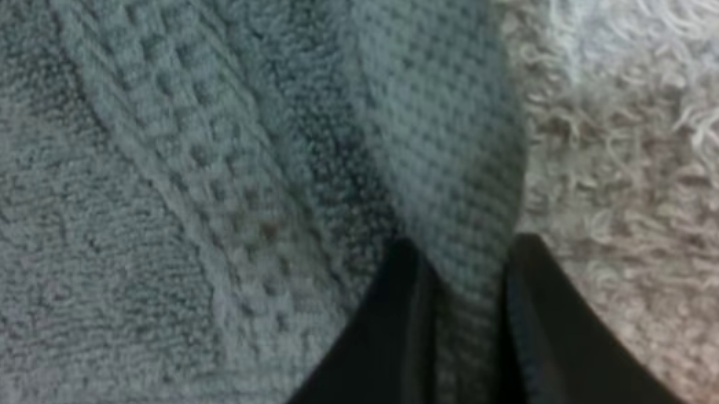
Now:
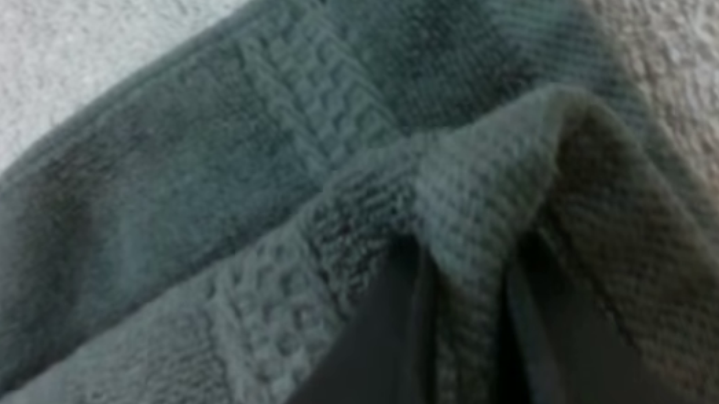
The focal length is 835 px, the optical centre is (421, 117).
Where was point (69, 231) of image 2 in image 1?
out of view
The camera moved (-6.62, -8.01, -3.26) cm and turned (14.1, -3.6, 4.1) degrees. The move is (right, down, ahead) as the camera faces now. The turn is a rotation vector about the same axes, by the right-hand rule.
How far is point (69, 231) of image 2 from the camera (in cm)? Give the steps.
Same point in image 1: out of view, so can't triangulate
Depth ≈ 19.8 cm
